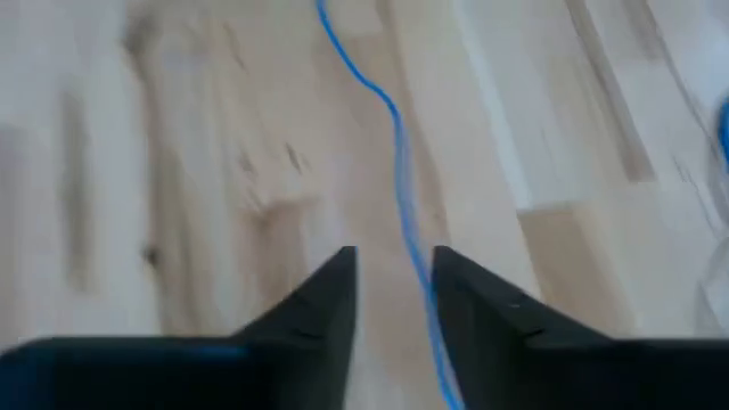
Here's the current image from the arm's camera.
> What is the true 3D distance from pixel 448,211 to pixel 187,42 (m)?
roughly 0.153 m
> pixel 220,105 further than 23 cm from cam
no
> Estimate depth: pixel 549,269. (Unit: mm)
roughly 181 mm
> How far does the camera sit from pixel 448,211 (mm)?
roughly 180 mm
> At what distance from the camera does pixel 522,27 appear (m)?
roughly 0.213 m
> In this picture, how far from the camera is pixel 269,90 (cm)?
roughly 18.2 cm
